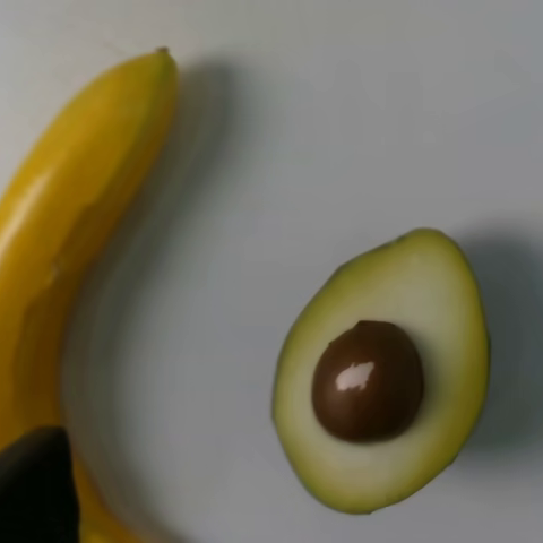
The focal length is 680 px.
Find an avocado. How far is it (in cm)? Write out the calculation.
Pixel: (382, 372)
Opposite edges: (275, 426), (486, 329)
Span in the image = sqrt((486 - 275)^2 + (426 - 329)^2) = 232 px
Real span ≈ 7.3 cm
Depth = focal length * real span / span in the image = 680 * 7.3 / 232 = 21.4 cm
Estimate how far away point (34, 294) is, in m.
0.222
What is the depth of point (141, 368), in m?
0.255
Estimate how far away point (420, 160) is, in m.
0.229
